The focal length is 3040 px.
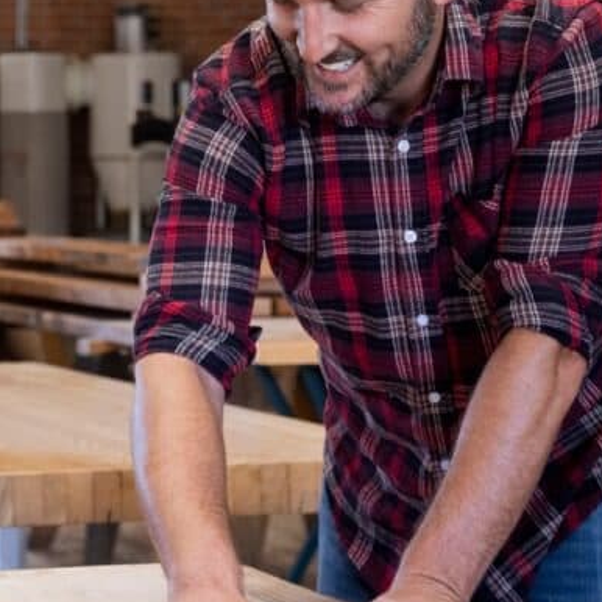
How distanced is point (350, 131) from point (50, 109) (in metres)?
14.1

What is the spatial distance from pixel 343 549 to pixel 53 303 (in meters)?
7.87

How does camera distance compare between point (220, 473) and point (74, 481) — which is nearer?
point (220, 473)

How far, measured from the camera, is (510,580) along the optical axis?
10.6ft

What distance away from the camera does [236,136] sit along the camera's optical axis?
10.4ft

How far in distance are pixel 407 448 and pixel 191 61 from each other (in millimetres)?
14867

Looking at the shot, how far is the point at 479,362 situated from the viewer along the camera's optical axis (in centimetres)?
322

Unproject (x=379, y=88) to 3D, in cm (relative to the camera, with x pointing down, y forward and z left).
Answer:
(-20, 293, -8)

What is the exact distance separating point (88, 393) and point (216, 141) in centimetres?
276

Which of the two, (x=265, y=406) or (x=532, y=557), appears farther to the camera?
(x=265, y=406)

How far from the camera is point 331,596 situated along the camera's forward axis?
357 centimetres

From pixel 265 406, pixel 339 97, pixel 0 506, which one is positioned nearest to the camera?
pixel 339 97

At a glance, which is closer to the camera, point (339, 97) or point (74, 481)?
point (339, 97)

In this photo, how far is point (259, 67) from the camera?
10.5ft

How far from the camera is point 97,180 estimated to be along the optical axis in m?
17.6

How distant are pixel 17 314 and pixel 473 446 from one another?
27.1 feet

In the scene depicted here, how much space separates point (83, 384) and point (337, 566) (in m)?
2.68

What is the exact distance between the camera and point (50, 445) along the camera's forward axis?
15.6ft

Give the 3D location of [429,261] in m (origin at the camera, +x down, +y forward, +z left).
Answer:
(-0.04, 3.14, -0.13)

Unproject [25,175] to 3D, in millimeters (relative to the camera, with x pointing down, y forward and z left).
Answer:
(-709, 17189, 1554)

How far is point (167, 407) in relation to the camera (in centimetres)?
307

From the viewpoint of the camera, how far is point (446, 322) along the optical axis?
3180 millimetres

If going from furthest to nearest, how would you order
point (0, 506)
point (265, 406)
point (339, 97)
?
point (265, 406), point (0, 506), point (339, 97)
